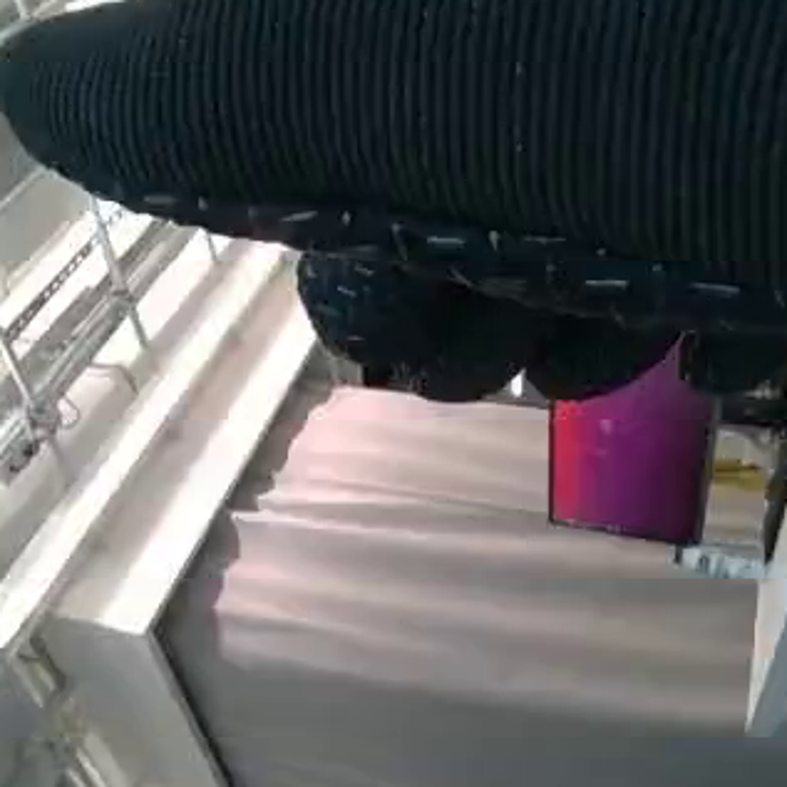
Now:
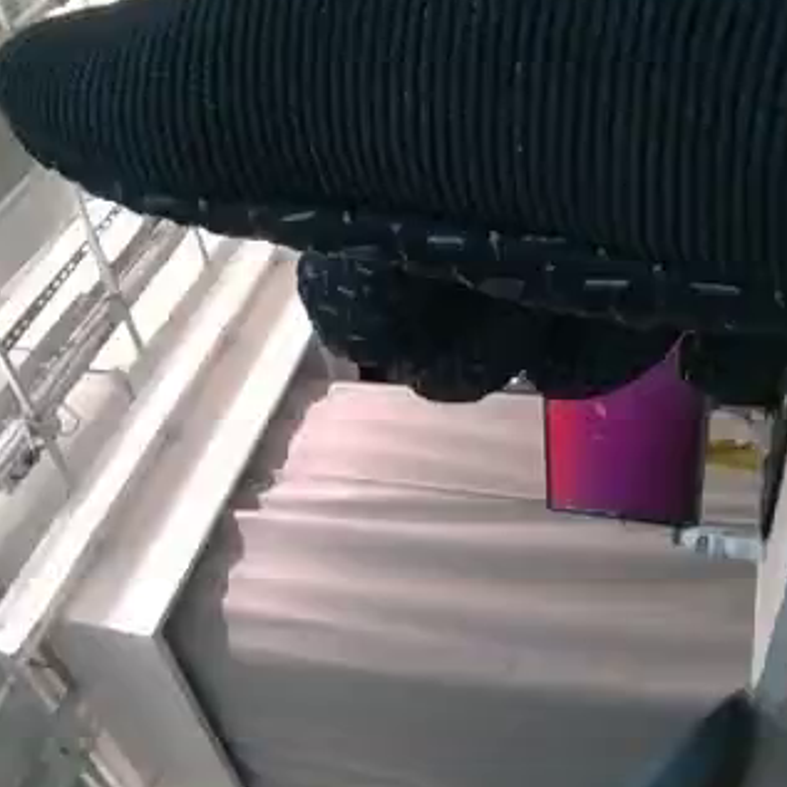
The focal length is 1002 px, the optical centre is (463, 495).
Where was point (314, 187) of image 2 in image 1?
on the gripper
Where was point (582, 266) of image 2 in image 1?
on the gripper
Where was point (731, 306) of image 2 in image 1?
on the gripper
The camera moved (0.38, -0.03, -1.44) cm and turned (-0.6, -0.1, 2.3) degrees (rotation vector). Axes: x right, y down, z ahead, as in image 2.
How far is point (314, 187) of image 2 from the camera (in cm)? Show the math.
Match in image 1: it moves with the camera, so can't triangulate
Depth ≈ 7.3 cm
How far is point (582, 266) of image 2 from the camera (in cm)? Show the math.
Match in image 1: it moves with the camera, so can't triangulate
Depth ≈ 7.1 cm
